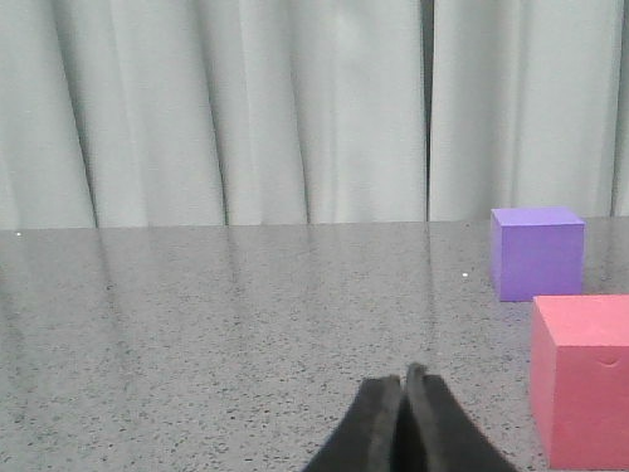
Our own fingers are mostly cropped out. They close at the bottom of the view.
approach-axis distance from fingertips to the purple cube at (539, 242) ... 13.2 inches
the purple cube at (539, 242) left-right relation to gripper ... Right
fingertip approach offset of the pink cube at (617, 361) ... 5.2 inches
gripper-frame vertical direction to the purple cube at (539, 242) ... Down
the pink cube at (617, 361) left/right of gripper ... Right
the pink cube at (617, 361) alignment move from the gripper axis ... Right 3.6 inches; down 2.0 inches
